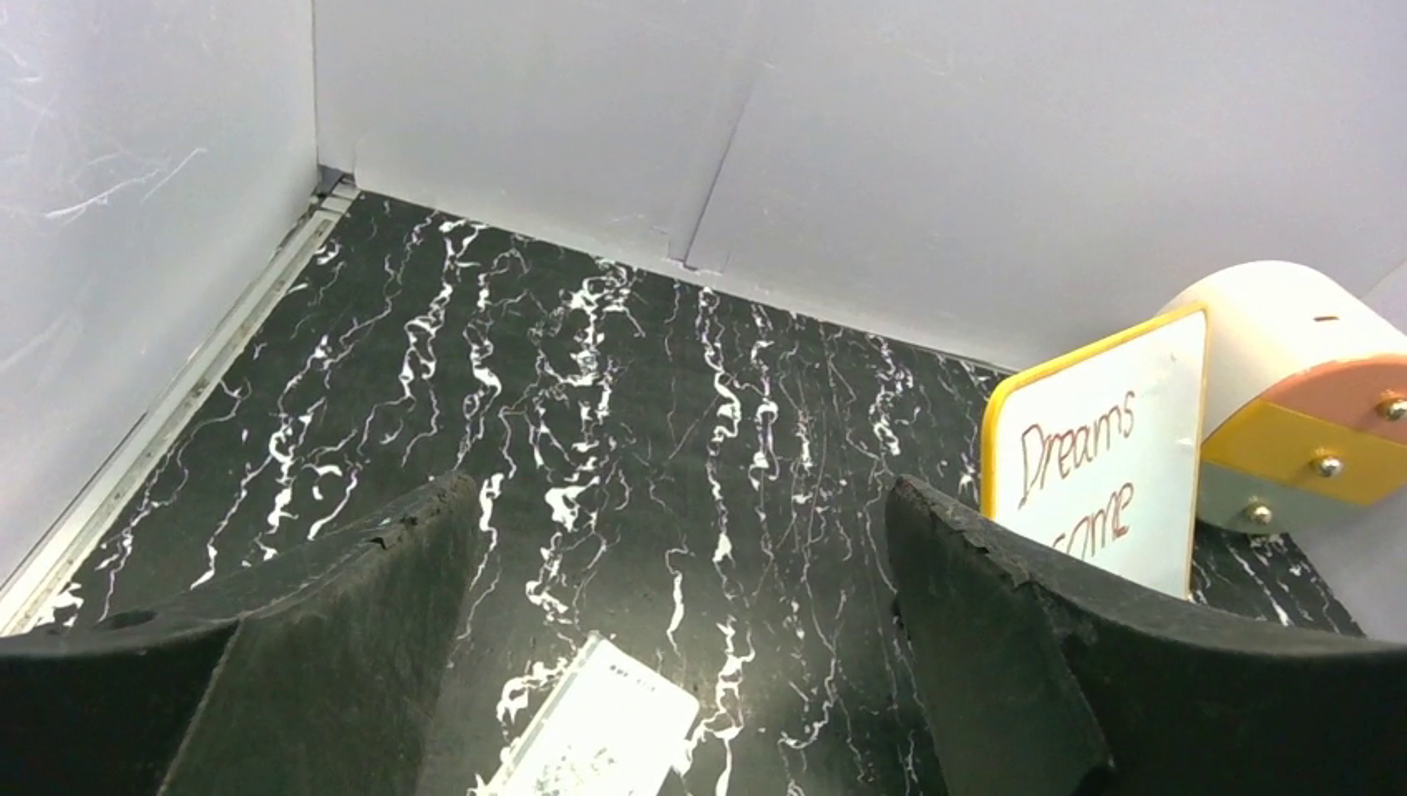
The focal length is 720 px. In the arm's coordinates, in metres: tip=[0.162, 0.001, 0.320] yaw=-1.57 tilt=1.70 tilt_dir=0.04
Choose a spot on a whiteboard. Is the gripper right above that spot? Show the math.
Whiteboard: at (1092, 423)
Spot straight below the gripper: below the picture
Offset right in the picture ≈ 0.296 m
Offset up in the picture ≈ 0.214 m
Picture right, in the arm's axes = (cos(yaw), sin(yaw)) = (cos(-1.57), sin(-1.57)) = (0.001, -1.000)
Picture up, in the arm's axes = (-sin(yaw), cos(yaw)) = (1.000, 0.001)
Move = offset right · picture right + offset up · picture up = 0.296 · (0.001, -1.000) + 0.214 · (1.000, 0.001) = (0.214, -0.296) m
Goal = tip + move = (0.162, 0.001) + (0.214, -0.296) = (0.376, -0.295) m
Distance to move = √(0.214² + (-0.296)²) = 0.365 m
Lined up (within 0.02 m)? 0.365 ≥ 0.02, so no
